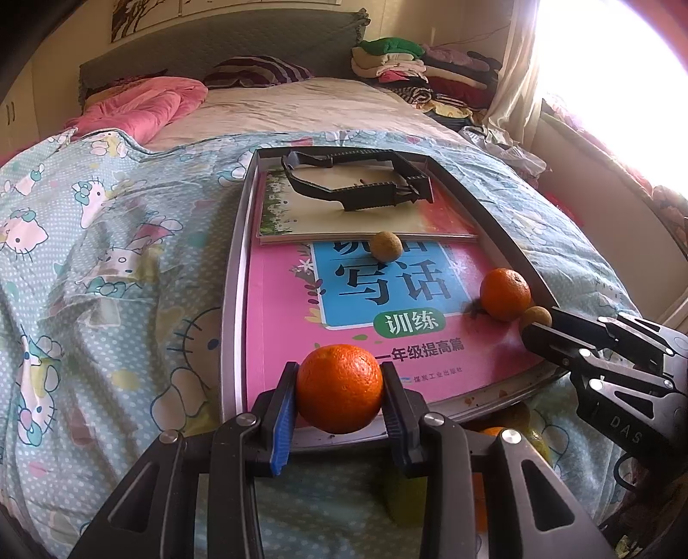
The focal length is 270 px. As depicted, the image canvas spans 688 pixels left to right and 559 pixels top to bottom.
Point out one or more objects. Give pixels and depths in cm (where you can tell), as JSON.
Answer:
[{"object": "orange", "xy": [339, 394], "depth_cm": 9.5}, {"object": "quilt", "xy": [107, 280]}, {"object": "pink book", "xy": [279, 327], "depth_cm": 15.7}, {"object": "grey tray", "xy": [234, 301], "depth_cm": 14.3}]

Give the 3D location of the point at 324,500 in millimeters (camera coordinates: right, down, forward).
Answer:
(-8, 97, 100)

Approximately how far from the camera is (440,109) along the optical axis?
1.202 m

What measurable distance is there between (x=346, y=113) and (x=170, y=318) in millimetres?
645

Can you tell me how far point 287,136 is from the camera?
0.357 m

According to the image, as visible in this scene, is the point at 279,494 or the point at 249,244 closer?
the point at 279,494

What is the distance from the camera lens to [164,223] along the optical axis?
0.658ft

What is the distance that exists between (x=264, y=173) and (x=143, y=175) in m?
0.213

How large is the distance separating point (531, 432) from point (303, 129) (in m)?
0.557

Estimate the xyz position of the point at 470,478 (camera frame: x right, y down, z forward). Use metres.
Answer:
(0.034, 0.046, 0.051)

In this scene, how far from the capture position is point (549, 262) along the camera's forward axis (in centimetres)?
22.6

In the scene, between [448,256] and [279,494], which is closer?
[279,494]

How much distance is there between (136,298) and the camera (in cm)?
15.6

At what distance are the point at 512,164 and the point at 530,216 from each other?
1.100m

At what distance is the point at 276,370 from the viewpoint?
140mm

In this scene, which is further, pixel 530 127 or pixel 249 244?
pixel 530 127

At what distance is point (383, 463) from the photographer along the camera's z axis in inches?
4.66

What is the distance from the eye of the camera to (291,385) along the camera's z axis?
0.337 ft
